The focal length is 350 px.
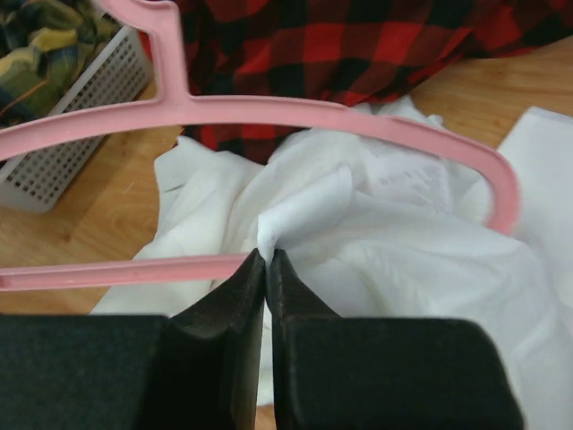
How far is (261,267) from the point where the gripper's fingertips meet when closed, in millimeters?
28

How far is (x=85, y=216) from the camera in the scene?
472mm

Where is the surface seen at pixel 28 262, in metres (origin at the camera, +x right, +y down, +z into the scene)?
(-0.340, 0.067, 0.458)

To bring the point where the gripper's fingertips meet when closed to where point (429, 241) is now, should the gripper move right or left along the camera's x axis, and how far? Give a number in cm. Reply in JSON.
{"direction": "right", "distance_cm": 8.5}

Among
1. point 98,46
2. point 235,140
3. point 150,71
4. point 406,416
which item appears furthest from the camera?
point 150,71

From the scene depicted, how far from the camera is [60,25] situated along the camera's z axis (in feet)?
1.416

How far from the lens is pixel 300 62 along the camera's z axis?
0.368 metres

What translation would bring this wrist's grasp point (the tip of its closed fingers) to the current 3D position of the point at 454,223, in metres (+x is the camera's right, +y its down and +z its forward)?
(0.099, -0.014, 0.039)

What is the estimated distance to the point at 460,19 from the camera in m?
0.314

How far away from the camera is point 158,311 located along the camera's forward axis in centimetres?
32.5

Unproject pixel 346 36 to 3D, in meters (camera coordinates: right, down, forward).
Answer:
(0.065, -0.181, 0.355)

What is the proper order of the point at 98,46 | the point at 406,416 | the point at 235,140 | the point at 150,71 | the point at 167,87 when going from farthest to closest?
the point at 150,71 > the point at 98,46 > the point at 235,140 > the point at 167,87 > the point at 406,416

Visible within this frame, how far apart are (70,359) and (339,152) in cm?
34.9

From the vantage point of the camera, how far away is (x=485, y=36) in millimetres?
412

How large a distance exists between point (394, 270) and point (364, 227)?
2.8 cm

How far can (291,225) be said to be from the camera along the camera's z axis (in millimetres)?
146

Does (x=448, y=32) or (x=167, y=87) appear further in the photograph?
(x=448, y=32)

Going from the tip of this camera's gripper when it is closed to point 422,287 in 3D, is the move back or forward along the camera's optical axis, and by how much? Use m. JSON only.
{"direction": "forward", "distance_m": 0.035}

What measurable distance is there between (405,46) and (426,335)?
371mm

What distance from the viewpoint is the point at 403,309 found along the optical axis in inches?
7.22

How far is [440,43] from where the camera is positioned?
0.331 m

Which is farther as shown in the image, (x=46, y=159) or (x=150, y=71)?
(x=150, y=71)

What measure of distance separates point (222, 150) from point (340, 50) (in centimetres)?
17.3

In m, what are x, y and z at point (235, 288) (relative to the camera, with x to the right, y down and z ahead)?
(-0.014, 0.022, 0.098)

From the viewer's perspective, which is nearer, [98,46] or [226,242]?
[226,242]

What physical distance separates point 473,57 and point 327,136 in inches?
9.56

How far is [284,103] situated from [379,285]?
124 millimetres
